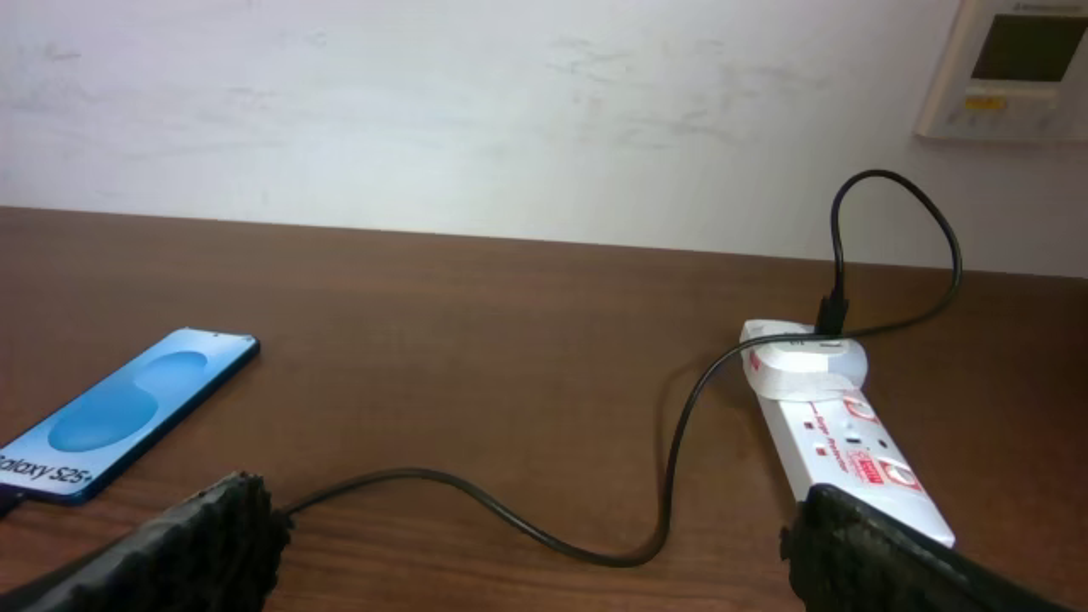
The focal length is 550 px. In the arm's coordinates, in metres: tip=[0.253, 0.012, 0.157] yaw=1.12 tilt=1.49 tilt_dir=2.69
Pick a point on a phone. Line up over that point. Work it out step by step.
Phone: at (77, 449)
Spot straight below the gripper: below the picture
Offset right in the picture ≈ -0.263 m
Offset up in the picture ≈ 0.166 m
Picture right, in the arm's axes = (cos(yaw), sin(yaw)) = (cos(1.12), sin(1.12)) = (0.436, 0.900)
Picture up, in the arm's axes = (-sin(yaw), cos(yaw)) = (-0.900, 0.436)
Move = offset right × picture right + offset up × picture up = -0.263 × (0.436, 0.900) + 0.166 × (-0.900, 0.436) = (-0.264, -0.164) m
Goal = tip + move = (0.253, 0.012) + (-0.264, -0.164) = (-0.011, -0.152) m
Length of the move = √((-0.264)² + (-0.164)²) = 0.311 m
Lined up before the move (within 0.02 m)? 0.311 ≥ 0.02, so no
